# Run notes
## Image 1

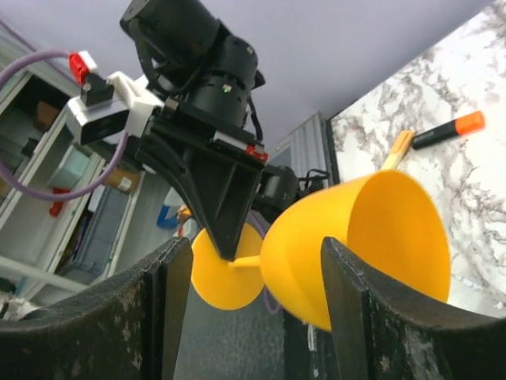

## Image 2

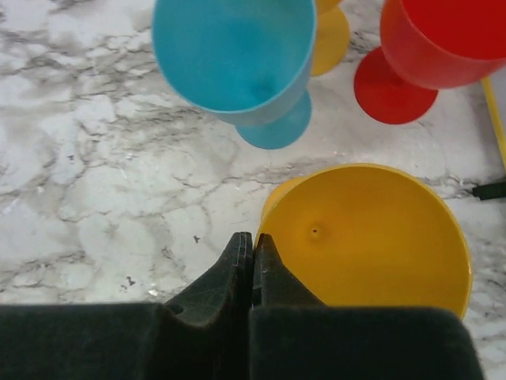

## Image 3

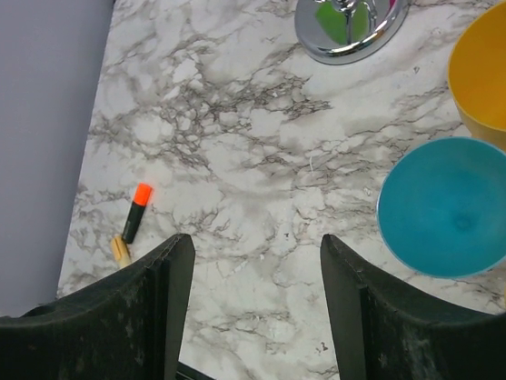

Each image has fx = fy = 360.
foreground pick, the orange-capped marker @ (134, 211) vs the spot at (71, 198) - The orange-capped marker @ (134, 211)
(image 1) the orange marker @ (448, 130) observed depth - 0.514 m
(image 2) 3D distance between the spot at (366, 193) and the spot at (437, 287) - 0.049 m
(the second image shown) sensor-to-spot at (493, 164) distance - 0.301 m
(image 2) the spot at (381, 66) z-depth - 0.316 m
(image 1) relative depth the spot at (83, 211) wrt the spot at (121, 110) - 1.959 m
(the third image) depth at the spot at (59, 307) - 0.077 m
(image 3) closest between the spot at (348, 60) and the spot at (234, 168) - The spot at (348, 60)
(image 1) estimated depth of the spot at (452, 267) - 0.429 m
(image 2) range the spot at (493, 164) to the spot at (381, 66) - 0.132 m
